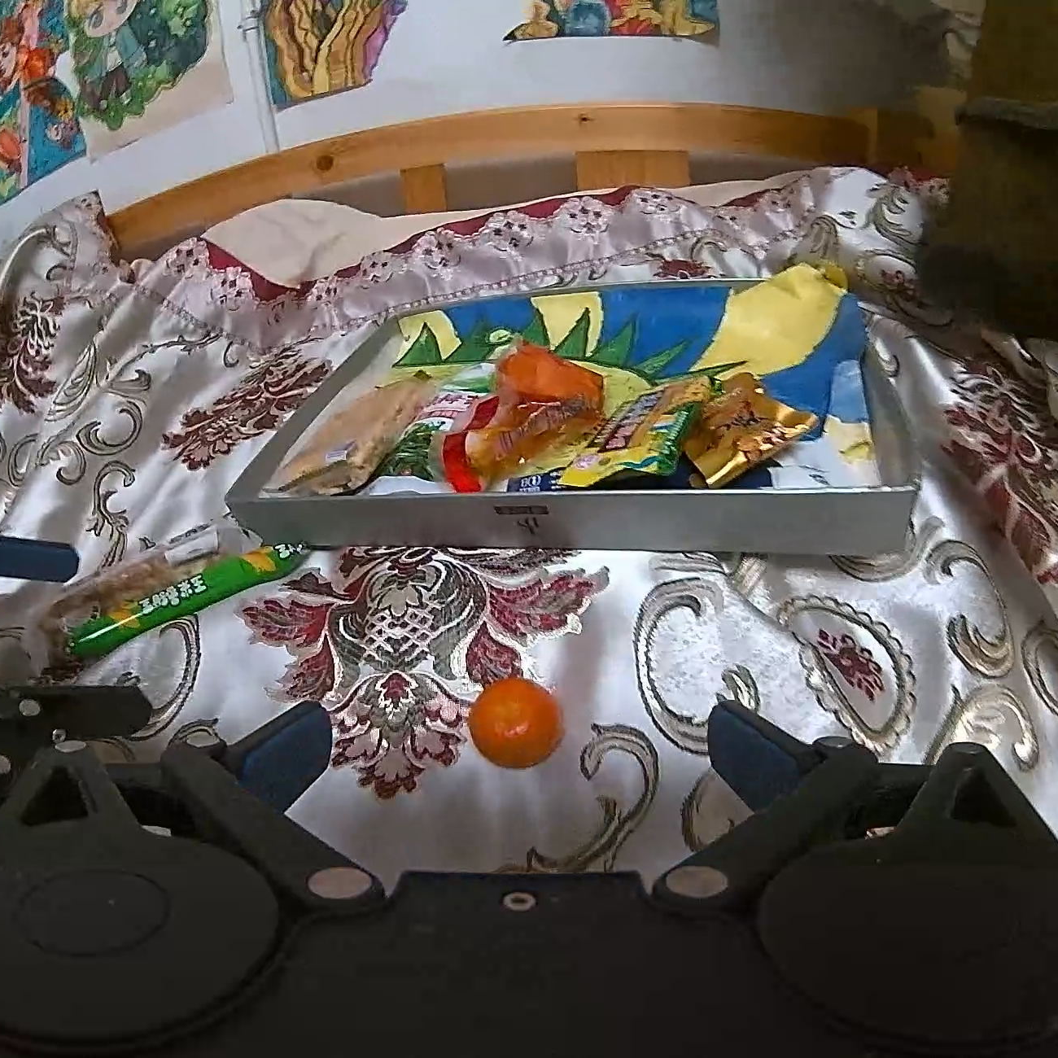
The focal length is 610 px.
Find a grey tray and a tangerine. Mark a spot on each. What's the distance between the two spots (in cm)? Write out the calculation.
Grey tray: at (763, 519), depth ≈ 23.3 cm
Tangerine: at (514, 721), depth ≈ 21.7 cm
Gap across the image ≈ 12.5 cm
Depth gap = 23.3 − 21.7 = 1.6 cm
Total distance = √(gap across the image² + depth gap²) = √(12.5² + 1.6²) = 12.6 cm
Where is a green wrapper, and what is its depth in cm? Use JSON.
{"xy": [234, 574], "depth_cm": 30.0}
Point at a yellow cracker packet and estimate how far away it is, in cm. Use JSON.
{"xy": [745, 427], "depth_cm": 26.2}
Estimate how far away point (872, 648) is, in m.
0.221
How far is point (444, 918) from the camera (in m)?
0.052
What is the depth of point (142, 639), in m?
0.266
